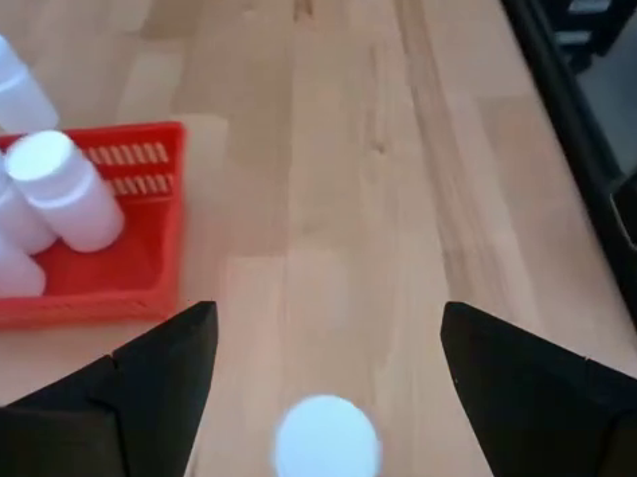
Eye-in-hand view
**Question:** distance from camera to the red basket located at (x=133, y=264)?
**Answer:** 27.8 centimeters.

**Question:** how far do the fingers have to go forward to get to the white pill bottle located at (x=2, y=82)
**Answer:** 21.4 centimeters.

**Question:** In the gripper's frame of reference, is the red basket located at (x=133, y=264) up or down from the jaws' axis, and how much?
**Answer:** Down by 5.0 centimeters.

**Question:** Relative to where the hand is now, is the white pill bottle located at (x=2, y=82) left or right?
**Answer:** Left.

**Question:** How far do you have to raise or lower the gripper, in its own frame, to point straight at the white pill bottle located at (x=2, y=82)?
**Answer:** Up by 6.0 centimeters.

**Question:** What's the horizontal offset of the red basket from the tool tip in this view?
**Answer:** Left by 10.4 centimeters.

